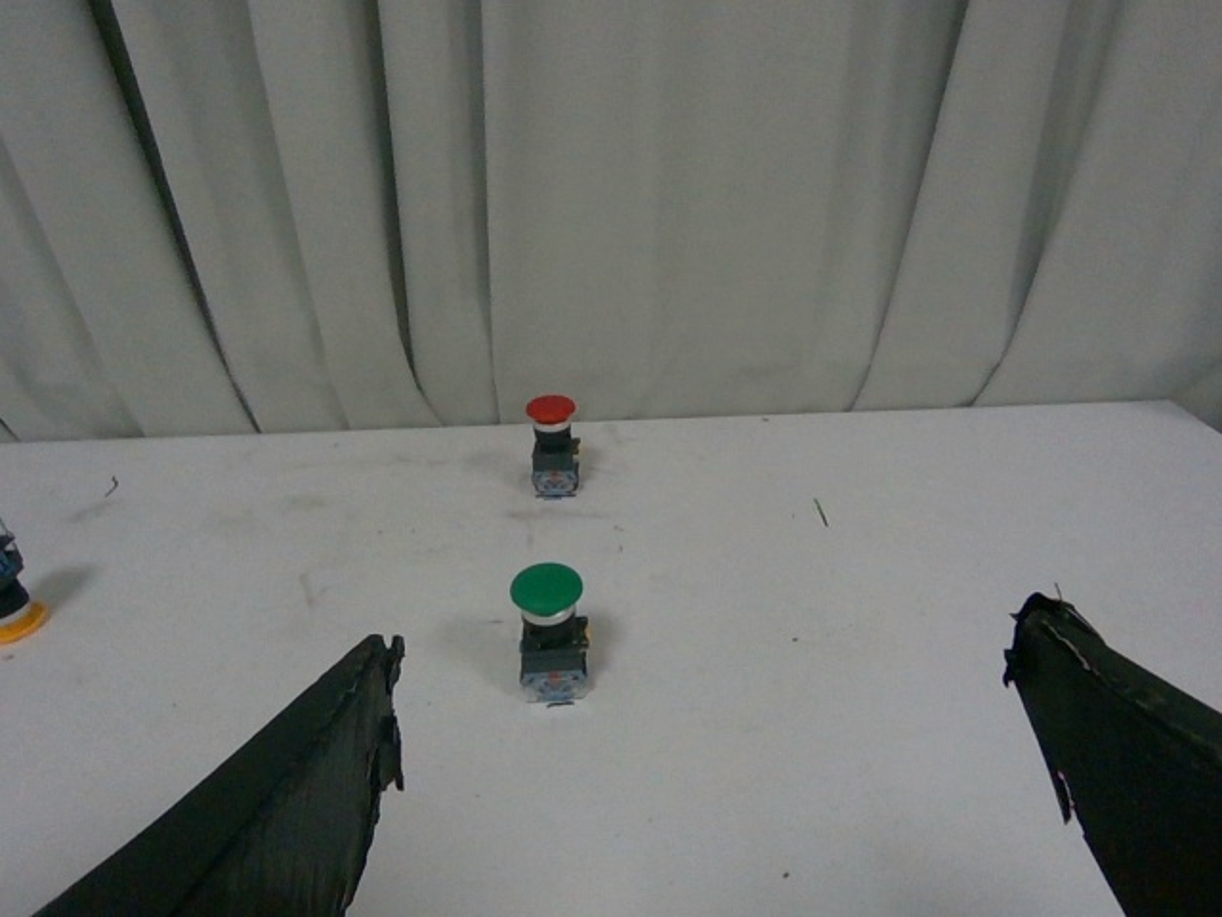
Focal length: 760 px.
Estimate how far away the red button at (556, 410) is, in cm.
58.6
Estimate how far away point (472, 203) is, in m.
0.59
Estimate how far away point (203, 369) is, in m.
0.67
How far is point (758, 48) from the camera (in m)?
0.53
